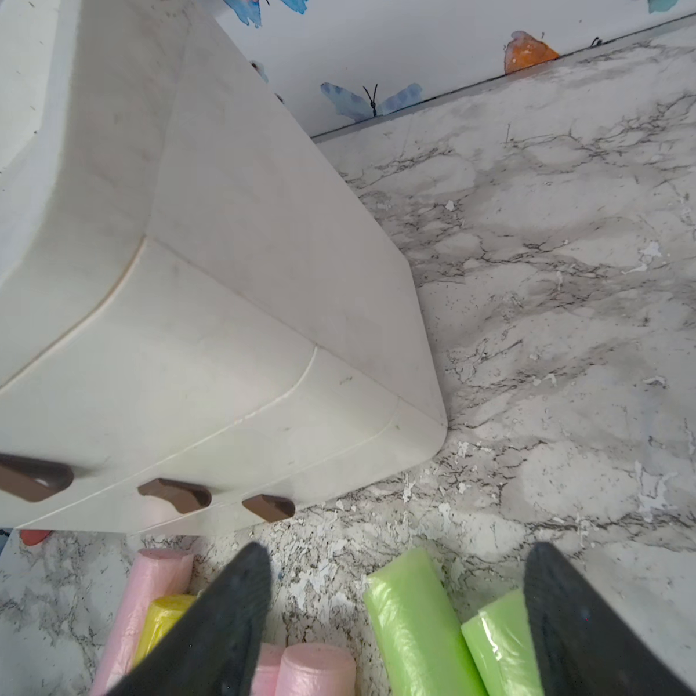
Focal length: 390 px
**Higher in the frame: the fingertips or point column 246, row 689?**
The fingertips are higher in the frame.

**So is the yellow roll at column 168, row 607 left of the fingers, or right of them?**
Hmm, left.

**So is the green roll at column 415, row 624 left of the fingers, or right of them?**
Hmm, right.

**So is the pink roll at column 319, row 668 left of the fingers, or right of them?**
Hmm, left.

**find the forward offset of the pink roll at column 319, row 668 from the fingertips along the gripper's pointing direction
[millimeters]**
68 mm from the fingertips.

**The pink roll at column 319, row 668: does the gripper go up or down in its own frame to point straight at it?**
It's down in the gripper's frame.

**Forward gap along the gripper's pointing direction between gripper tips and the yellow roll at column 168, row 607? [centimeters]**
The yellow roll at column 168, row 607: 12.6 cm.

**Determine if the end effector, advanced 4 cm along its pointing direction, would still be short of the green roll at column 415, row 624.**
Yes

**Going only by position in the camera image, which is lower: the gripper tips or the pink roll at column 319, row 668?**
In the camera image, the pink roll at column 319, row 668 appears lower than the gripper tips.

